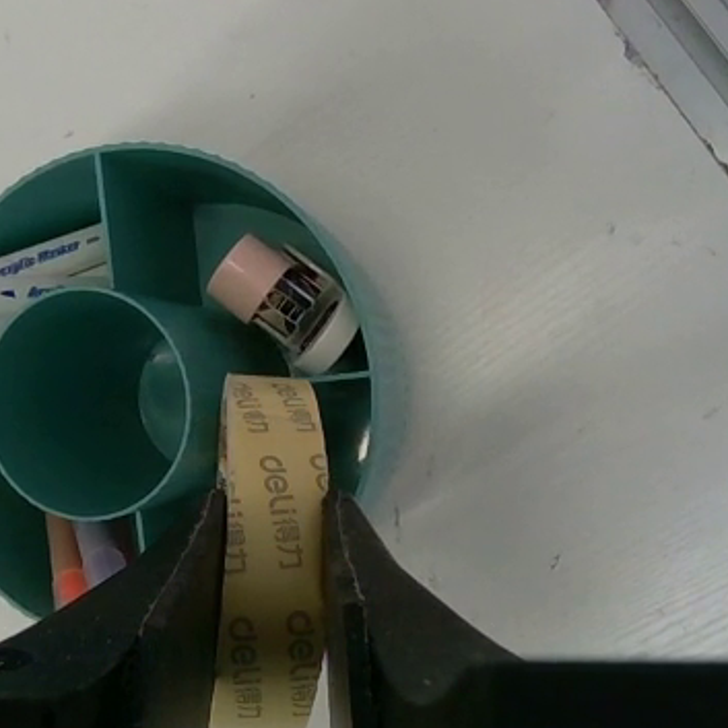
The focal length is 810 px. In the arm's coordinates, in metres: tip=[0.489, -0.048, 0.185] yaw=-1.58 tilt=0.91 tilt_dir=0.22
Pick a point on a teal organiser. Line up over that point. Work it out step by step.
Teal organiser: pixel (384, 413)
Going straight down, the gripper lands at: (275, 514)
Gap right in the picture ≈ 0.003 m
Gap up in the picture ≈ 0.019 m
Picture right, in the arm's axes = (cos(yaw), sin(yaw)) = (cos(-1.58), sin(-1.58)) = (-0.009, -1.000)
Picture up, in the arm's axes = (-sin(yaw), cos(yaw)) = (1.000, -0.009)
Move = gap right × picture right + gap up × picture up = 0.003 × (-0.009, -1.000) + 0.019 × (1.000, -0.009) = (0.019, -0.003) m
Target = tip + move = (0.489, -0.048) + (0.019, -0.003) = (0.508, -0.051) m
Length of the move = √(0.019² + (-0.003)²) = 0.019 m
Lined up already (within 0.02 m)? 0.019 < 0.02, so yes
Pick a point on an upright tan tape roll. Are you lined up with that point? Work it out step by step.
Upright tan tape roll: pixel (271, 630)
Going straight down, the gripper lands at: (275, 514)
Gap right in the picture ≈ 0.004 m
Gap up in the picture ≈ -0.017 m
Picture right, in the arm's axes = (cos(yaw), sin(yaw)) = (cos(-1.58), sin(-1.58)) = (-0.009, -1.000)
Picture up, in the arm's axes = (-sin(yaw), cos(yaw)) = (1.000, -0.009)
Move = gap right × picture right + gap up × picture up = 0.004 × (-0.009, -1.000) + (-0.017) × (1.000, -0.009) = (-0.017, -0.004) m
Target = tip + move = (0.489, -0.048) + (-0.017, -0.004) = (0.472, -0.052) m
Length of the move = √((-0.017)² + (-0.004)²) = 0.017 m
Lined up (within 0.02 m)? 0.017 < 0.02, so yes
